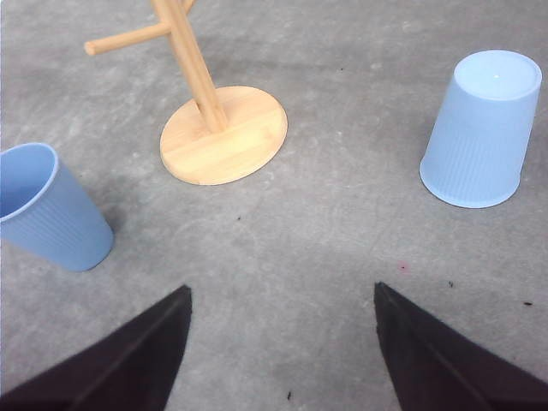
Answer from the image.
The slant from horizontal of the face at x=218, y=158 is 6 degrees.
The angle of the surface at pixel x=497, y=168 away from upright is 6 degrees.
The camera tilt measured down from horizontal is 53 degrees.
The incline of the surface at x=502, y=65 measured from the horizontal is 2 degrees.
